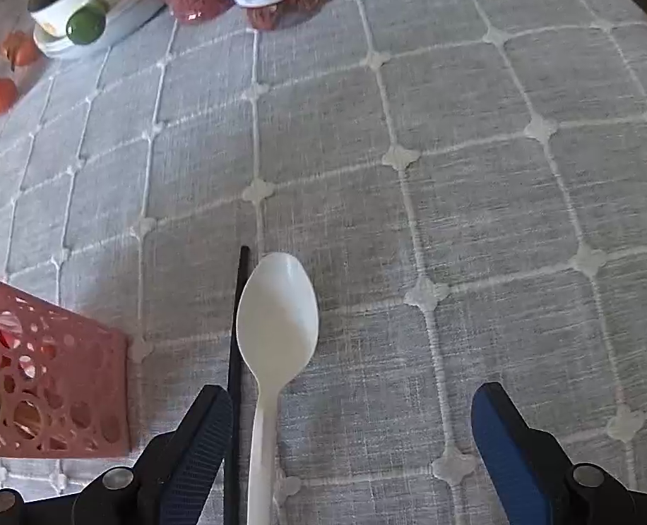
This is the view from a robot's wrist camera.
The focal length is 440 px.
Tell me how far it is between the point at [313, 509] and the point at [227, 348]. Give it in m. About 0.081 metres, straight-line.
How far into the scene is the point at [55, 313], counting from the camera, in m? I'd say 0.166 metres.
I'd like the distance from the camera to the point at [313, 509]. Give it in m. Somewhere near 0.156 metres.
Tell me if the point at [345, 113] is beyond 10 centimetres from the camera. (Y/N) Y.
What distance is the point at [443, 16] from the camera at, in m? 0.226 metres.
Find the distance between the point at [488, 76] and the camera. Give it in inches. Close to 8.0 inches.
